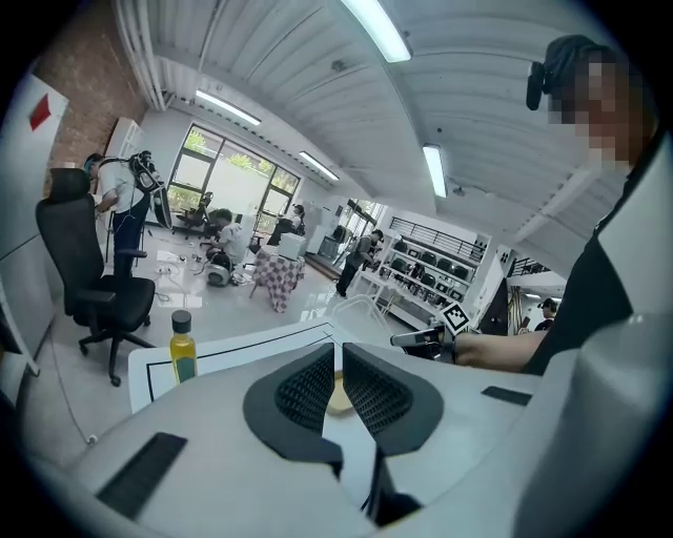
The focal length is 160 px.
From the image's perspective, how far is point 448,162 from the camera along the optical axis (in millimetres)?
1894

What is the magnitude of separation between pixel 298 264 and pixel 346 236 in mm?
3929

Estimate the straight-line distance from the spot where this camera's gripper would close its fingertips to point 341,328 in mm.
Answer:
740

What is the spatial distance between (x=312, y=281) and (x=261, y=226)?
8.192ft

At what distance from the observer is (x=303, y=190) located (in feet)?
15.85

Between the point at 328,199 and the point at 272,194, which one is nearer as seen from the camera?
the point at 272,194

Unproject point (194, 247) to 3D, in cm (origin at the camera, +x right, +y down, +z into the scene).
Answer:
(-291.1, -36.8, 256.3)

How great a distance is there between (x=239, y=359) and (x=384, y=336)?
271.2 centimetres

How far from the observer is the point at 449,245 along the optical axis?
6504 mm

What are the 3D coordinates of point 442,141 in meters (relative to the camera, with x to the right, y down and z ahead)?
(1.378, -1.655, 1.569)

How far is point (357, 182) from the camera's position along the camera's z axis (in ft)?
12.56

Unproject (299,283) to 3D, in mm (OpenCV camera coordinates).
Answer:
(-861, 388, 3437)

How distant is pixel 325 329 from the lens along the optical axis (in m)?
0.73

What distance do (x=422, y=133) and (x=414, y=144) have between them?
405mm

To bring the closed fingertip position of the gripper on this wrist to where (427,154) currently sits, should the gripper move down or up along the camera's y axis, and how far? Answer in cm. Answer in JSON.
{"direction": "up", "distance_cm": 139.8}

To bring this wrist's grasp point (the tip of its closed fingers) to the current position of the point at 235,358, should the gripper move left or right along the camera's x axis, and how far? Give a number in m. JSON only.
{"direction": "left", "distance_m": 0.310}

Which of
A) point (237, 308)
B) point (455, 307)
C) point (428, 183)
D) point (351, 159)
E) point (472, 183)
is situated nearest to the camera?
point (455, 307)

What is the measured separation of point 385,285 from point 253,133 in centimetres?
489.1

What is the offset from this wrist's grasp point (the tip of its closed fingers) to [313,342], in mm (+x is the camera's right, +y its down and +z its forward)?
(-107, 260, 500)

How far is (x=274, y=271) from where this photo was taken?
188.3 centimetres

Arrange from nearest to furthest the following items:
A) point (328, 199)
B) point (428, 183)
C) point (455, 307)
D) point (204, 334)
point (455, 307), point (204, 334), point (428, 183), point (328, 199)

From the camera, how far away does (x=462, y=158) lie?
1.65 metres

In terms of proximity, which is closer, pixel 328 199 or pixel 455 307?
pixel 455 307

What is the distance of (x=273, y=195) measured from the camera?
4565 mm

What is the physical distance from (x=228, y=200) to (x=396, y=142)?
428.9cm

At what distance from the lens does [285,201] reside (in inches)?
191.38

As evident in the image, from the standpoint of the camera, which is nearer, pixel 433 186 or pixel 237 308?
pixel 237 308
